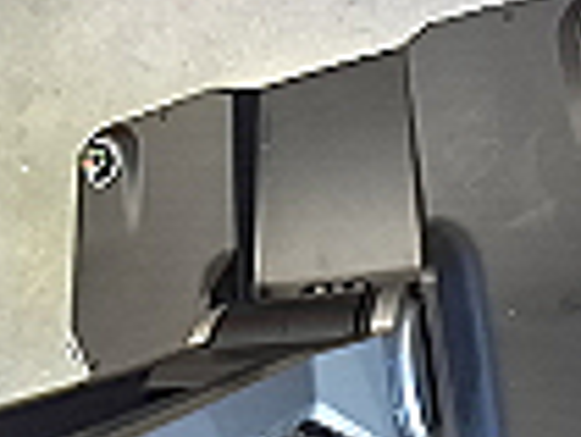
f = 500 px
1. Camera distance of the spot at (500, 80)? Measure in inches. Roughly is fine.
Roughly 16 inches from the viewpoint.
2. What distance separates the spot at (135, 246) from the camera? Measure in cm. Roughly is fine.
57 centimetres.
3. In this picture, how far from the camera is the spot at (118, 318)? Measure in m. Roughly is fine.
Looks like 0.57 metres.
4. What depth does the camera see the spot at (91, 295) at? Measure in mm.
Looks like 593 millimetres.
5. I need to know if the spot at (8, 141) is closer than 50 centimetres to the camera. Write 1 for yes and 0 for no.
0
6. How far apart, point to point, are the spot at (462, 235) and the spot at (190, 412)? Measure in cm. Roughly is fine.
I'd say 28 centimetres.
